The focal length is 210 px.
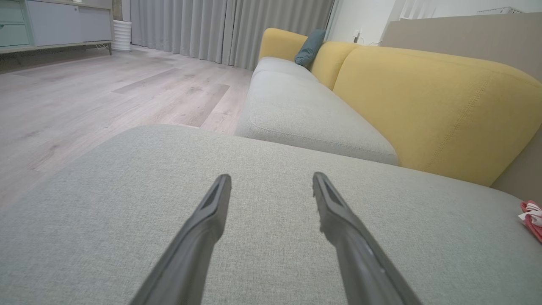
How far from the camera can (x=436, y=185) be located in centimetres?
44.8

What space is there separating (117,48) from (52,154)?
8.684ft

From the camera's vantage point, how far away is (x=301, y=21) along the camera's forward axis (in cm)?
326.0

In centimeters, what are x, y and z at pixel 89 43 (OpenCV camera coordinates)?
(-190.3, -124.7, 206.7)

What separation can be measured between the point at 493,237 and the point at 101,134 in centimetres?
141.6

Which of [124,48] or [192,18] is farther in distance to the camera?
[192,18]

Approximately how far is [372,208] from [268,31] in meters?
2.874

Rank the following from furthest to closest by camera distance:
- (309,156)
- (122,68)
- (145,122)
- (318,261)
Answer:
(122,68) → (145,122) → (309,156) → (318,261)

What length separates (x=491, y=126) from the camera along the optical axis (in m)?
0.565

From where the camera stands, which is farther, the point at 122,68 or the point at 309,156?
the point at 122,68

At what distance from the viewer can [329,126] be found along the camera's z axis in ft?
2.305

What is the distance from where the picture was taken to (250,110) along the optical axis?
0.742 m

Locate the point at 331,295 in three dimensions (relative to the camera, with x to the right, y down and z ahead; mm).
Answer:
(60, 131, 200)

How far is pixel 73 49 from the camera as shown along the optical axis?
231.6 centimetres

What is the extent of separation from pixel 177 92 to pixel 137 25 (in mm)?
2525

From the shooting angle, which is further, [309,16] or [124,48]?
[309,16]

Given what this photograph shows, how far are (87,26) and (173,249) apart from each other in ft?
9.824

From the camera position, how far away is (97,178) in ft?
0.898

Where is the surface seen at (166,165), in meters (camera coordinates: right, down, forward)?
(-0.161, 0.006, 0.318)

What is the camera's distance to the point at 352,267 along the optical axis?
2.58 inches

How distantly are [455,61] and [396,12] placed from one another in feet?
4.032

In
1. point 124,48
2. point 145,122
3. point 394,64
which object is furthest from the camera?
point 124,48

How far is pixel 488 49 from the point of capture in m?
0.793
